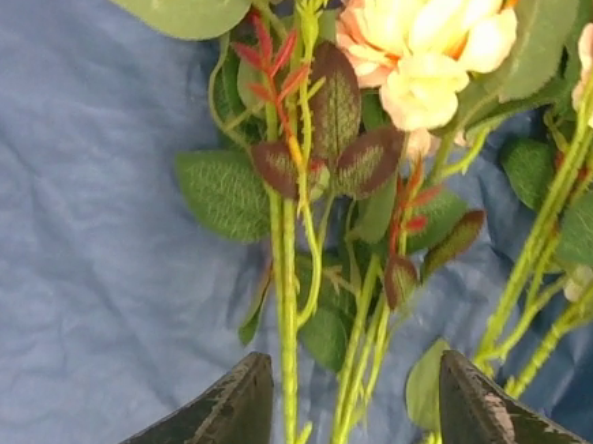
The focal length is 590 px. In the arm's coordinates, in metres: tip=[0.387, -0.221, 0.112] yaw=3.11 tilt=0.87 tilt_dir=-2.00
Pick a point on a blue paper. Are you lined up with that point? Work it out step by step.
Blue paper: pixel (12, 297)
Where the gripper would land, going straight down: (257, 316)
Gap right in the image ≈ -0.083 m
Gap up in the image ≈ 0.011 m
Image right, in the arm's axes = (cos(yaw), sin(yaw)) = (cos(3.11), sin(3.11)) = (-1.000, 0.032)
Image up, in the arm's axes = (-sin(yaw), cos(yaw)) = (-0.032, -1.000)
Move = gap right * image right + gap up * image up = -0.083 * (-1.000, 0.032) + 0.011 * (-0.032, -1.000) = (0.083, -0.014) m
Goal = tip + move = (0.387, -0.221) + (0.083, -0.014) = (0.470, -0.235) m
Distance to move = sqrt(0.083^2 + (-0.014)^2) = 0.084 m
Lined up (within 0.02 m)? 0.084 >= 0.02, so no
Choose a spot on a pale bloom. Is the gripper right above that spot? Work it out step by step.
Pale bloom: pixel (426, 25)
Where the gripper would land, going straight down: (257, 316)
Gap right in the image ≈ 0.048 m
Gap up in the image ≈ 0.103 m
Image right, in the arm's axes = (cos(yaw), sin(yaw)) = (cos(3.11), sin(3.11)) = (-1.000, 0.032)
Image up, in the arm's axes = (-sin(yaw), cos(yaw)) = (-0.032, -1.000)
Move = gap right * image right + gap up * image up = 0.048 * (-1.000, 0.032) + 0.103 * (-0.032, -1.000) = (-0.051, -0.101) m
Goal = tip + move = (0.387, -0.221) + (-0.051, -0.101) = (0.336, -0.322) m
Distance to move = sqrt((-0.051)^2 + (-0.101)^2) = 0.113 m
Lined up (within 0.02 m)? 0.113 >= 0.02, so no
